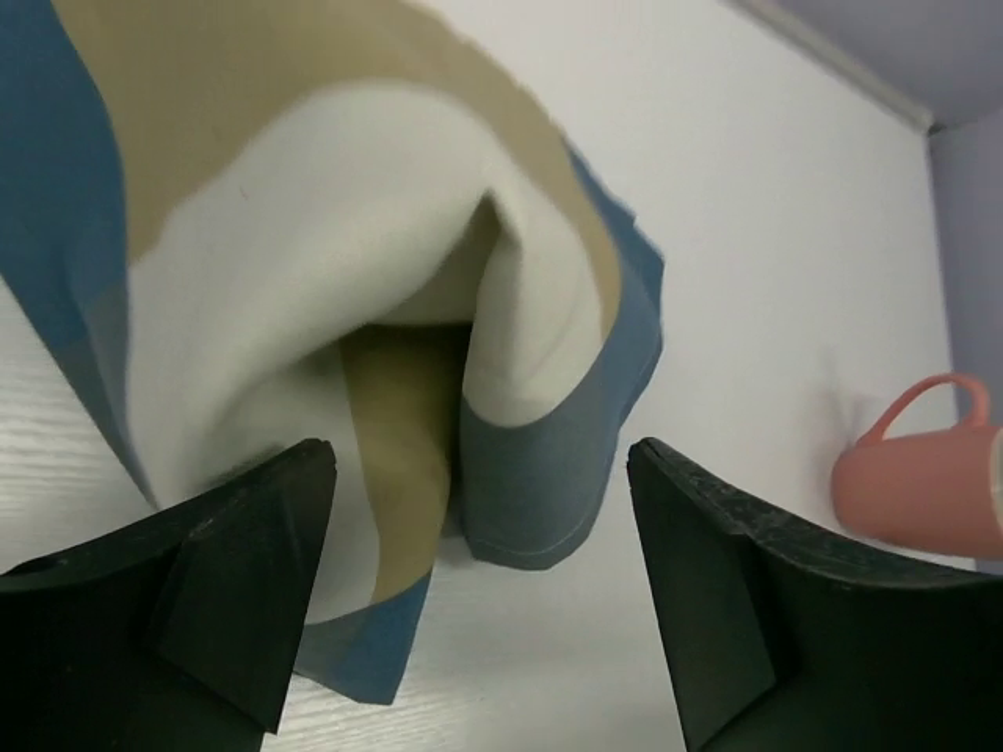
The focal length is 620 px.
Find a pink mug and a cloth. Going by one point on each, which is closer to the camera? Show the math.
Pink mug: at (920, 492), depth ~ 37.7 cm
Cloth: at (290, 293), depth ~ 12.1 cm
Compare the depths: 12.1 < 37.7
Closer: cloth
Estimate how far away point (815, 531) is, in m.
0.088
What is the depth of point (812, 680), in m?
0.065
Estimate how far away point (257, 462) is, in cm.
14.2
